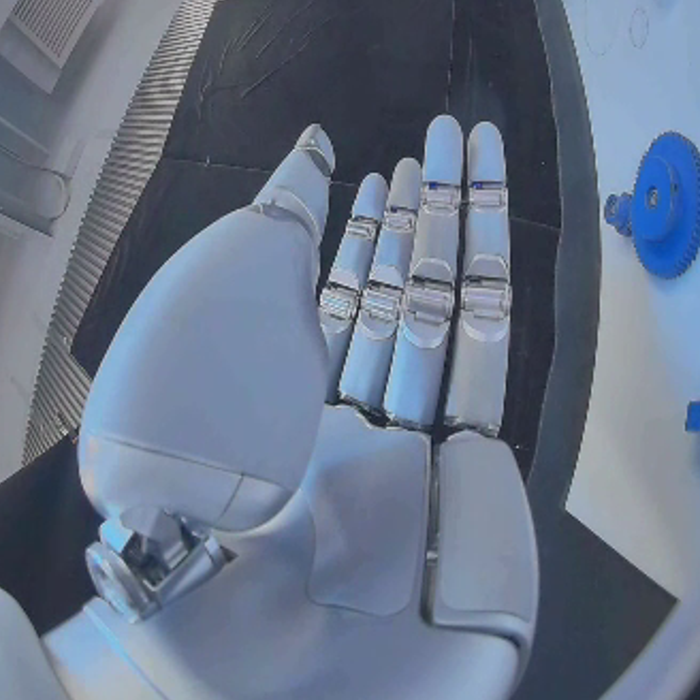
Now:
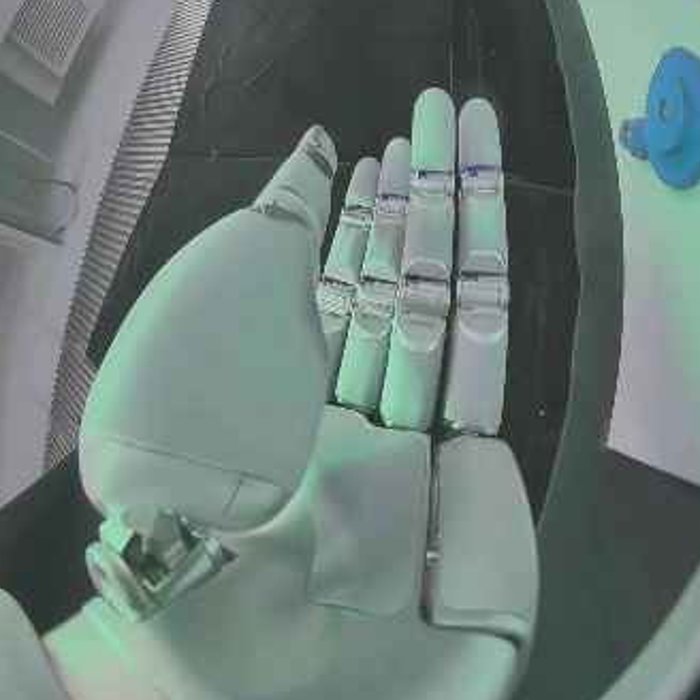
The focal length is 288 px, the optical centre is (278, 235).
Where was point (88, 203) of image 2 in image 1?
[80, 196]
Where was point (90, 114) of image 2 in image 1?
[87, 106]
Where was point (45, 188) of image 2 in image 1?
[38, 177]
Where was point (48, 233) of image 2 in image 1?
[38, 223]
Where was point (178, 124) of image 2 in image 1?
[173, 126]
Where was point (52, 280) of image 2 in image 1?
[40, 270]
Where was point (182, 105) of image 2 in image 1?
[179, 107]
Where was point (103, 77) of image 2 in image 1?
[102, 70]
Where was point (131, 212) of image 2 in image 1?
[122, 210]
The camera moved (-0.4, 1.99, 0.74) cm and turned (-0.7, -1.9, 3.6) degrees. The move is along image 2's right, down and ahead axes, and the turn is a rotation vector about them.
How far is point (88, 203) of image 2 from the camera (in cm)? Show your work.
In image 1: (80, 196)
Lens distortion: too large to triangulate
Depth by eye ≈ 133.6 cm
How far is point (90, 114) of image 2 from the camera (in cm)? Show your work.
In image 1: (87, 106)
Lens distortion: too large to triangulate
Depth by eye ≈ 149.9 cm
